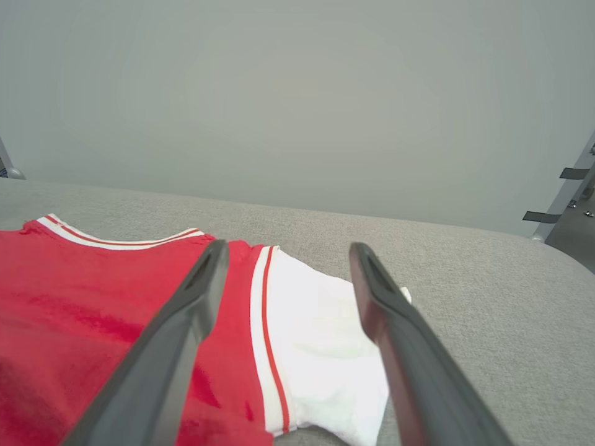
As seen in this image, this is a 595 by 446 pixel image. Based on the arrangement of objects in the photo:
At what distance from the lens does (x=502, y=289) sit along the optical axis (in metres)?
0.30

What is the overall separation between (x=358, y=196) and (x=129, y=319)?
49.7 cm

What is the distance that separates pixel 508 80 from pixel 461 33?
10.8 cm

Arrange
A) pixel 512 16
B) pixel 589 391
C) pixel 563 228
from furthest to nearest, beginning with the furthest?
1. pixel 563 228
2. pixel 512 16
3. pixel 589 391

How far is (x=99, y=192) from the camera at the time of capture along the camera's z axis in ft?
1.28

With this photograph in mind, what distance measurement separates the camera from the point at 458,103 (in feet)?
1.66

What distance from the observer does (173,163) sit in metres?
0.62

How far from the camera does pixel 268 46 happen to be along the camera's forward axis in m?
0.48

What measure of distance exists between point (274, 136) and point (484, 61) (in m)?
0.35

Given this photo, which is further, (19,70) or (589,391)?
(19,70)

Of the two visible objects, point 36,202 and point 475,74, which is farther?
point 475,74

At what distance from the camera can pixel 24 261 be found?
0.789ft

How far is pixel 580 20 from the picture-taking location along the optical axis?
427mm

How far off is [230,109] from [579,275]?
0.55m

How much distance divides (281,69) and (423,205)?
0.37 metres

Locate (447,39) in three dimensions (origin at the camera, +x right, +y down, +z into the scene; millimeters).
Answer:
(224, -273, 458)

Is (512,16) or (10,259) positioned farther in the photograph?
(512,16)

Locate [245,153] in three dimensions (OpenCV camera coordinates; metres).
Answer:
(-0.103, -0.136, 0.593)

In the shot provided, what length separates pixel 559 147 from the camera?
530mm

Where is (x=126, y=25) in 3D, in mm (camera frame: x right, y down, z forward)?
(-288, -335, 483)

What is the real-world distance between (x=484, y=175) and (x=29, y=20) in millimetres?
871

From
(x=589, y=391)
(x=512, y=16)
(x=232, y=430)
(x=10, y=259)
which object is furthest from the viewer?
(x=512, y=16)

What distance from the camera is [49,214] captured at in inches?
12.65
